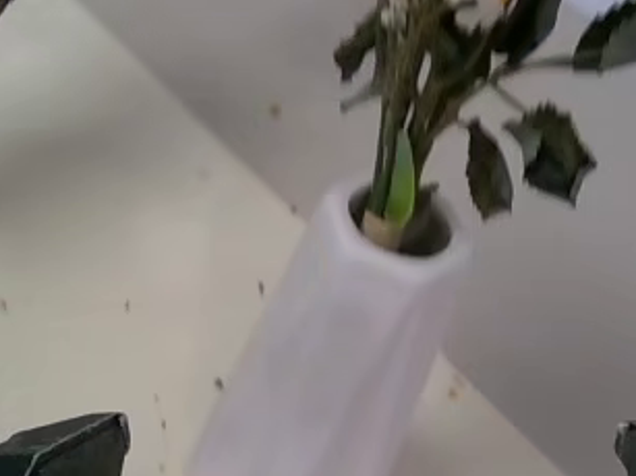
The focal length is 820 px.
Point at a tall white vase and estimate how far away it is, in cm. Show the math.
Pixel: (299, 448)
Edge pixels: (249, 342), (414, 404)
Apparent span = sqrt((414 - 249)**2 + (404 - 342)**2) = 176 px
Physical span ~ 5.8 cm
Distance = focal length * physical span / apparent span = 820 * 5.8 / 176 = 27.0 cm
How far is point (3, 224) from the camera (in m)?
0.384
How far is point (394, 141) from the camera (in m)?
0.221
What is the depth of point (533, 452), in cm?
39.2
